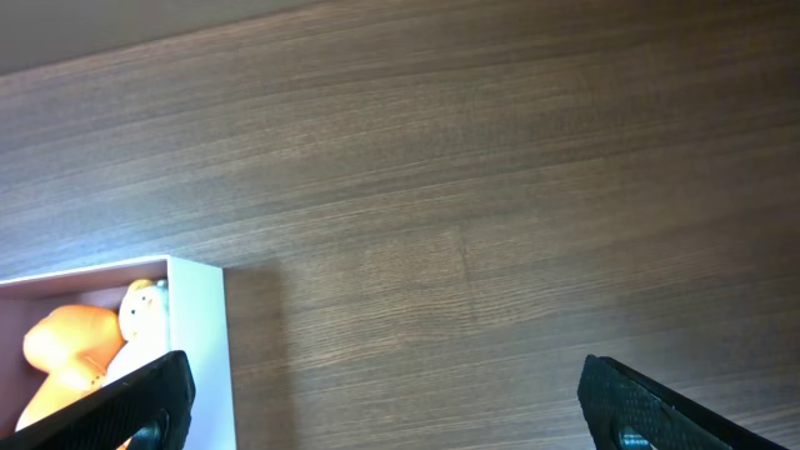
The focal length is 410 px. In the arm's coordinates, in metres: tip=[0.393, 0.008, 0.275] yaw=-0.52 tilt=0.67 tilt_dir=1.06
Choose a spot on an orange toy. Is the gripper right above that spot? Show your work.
Orange toy: pixel (73, 341)
Going straight down, the gripper lands at: (399, 335)
Offset right in the image ≈ -0.267 m
Offset up in the image ≈ -0.005 m
Image right, in the arm's axes = (cos(yaw), sin(yaw)) = (cos(-0.52), sin(-0.52)) = (0.868, -0.497)
Image up, in the arm's axes = (-sin(yaw), cos(yaw)) = (0.497, 0.868)
Move = offset right · image right + offset up · image up = -0.267 · (0.868, -0.497) + (-0.005) · (0.497, 0.868) = (-0.234, 0.128) m
Target = tip + move = (0.393, 0.008) + (-0.234, 0.128) = (0.159, 0.136) m
Distance to move = √((-0.234)² + 0.128²) = 0.267 m
Lined up (within 0.02 m)? 0.267 ≥ 0.02, so no
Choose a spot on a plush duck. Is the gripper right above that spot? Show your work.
Plush duck: pixel (145, 301)
Going straight down, the gripper lands at: (399, 335)
Offset right in the image ≈ -0.222 m
Offset up in the image ≈ 0.028 m
Image right, in the arm's axes = (cos(yaw), sin(yaw)) = (cos(-0.52), sin(-0.52)) = (0.868, -0.497)
Image up, in the arm's axes = (-sin(yaw), cos(yaw)) = (0.497, 0.868)
Move = offset right · image right + offset up · image up = -0.222 · (0.868, -0.497) + 0.028 · (0.497, 0.868) = (-0.179, 0.135) m
Target = tip + move = (0.393, 0.008) + (-0.179, 0.135) = (0.214, 0.143) m
Distance to move = √((-0.179)² + 0.135²) = 0.224 m
Lined up (within 0.02 m)? 0.224 ≥ 0.02, so no
